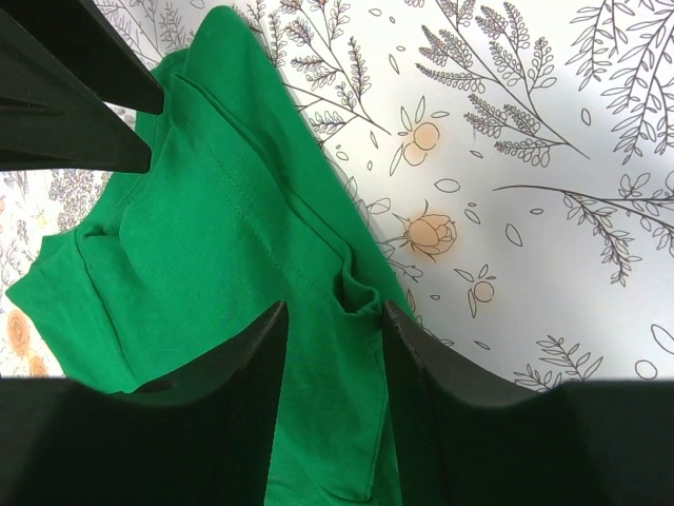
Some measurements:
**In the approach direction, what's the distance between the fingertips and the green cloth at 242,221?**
0.041 m

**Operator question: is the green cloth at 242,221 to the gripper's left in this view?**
yes

